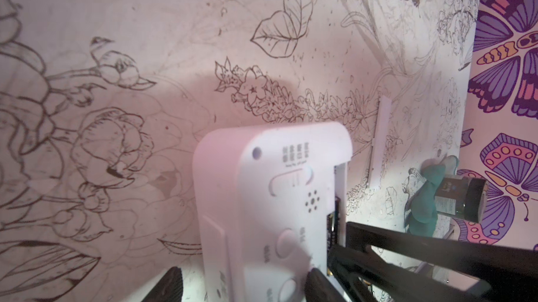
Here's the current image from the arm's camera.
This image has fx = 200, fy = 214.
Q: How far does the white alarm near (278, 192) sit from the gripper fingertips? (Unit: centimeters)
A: About 4.6 cm
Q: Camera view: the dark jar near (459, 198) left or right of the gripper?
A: Right
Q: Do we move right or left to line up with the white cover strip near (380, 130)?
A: Right
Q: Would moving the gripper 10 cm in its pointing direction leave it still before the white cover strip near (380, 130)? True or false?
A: True
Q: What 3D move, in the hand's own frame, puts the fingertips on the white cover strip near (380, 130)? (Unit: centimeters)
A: 15.0 cm right; 2.3 cm up; 15.0 cm forward
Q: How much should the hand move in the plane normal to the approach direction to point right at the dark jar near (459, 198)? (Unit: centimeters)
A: 34.5 cm right; 9.8 cm down
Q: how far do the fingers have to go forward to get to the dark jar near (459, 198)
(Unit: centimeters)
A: About 20.0 cm
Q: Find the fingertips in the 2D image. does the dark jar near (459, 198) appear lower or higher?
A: Higher
